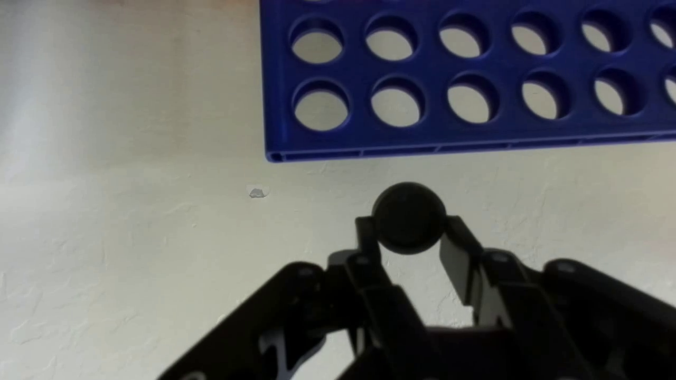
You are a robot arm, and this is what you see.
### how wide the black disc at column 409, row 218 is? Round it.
3cm or so.

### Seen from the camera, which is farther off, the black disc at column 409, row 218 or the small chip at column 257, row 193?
The small chip, by depth.

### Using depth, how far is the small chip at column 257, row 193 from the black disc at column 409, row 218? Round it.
About 22cm.

